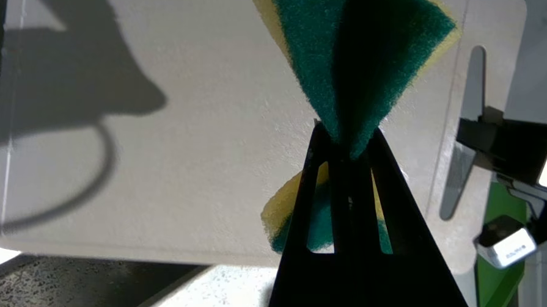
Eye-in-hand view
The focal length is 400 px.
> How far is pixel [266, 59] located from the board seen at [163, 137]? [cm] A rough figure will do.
9 cm
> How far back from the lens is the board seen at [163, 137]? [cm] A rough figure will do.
Approximately 29 cm.
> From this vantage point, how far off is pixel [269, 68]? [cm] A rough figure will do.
Depth: 30 cm.
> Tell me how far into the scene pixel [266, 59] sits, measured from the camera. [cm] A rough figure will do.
Pixel [266, 59] sits about 29 cm away.
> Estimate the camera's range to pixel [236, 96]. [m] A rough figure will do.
Around 0.29 m.
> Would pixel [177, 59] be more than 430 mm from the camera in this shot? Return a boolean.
false
